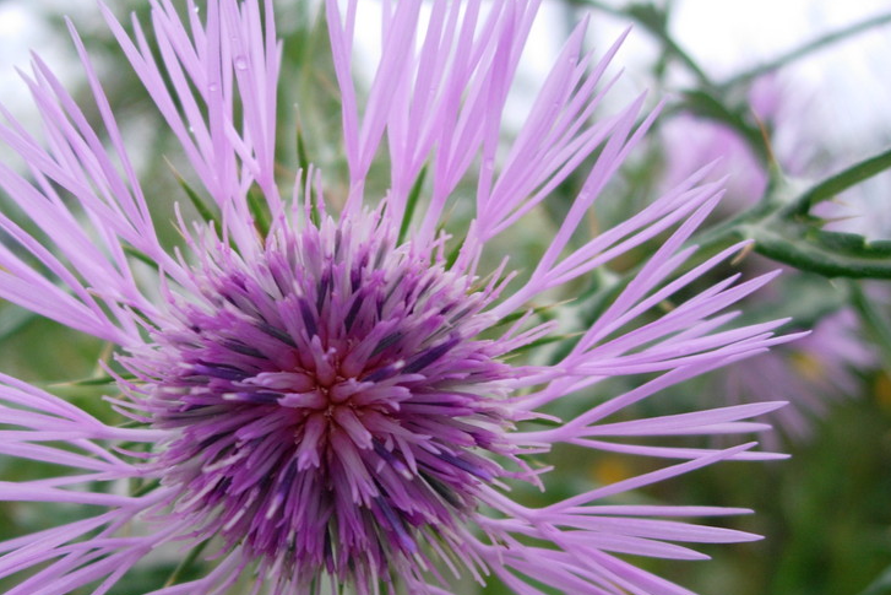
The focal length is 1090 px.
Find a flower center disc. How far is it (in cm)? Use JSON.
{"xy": [330, 401], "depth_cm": 6.3}
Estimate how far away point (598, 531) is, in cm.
6.2
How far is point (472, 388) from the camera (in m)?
0.065
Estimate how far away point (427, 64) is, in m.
0.061
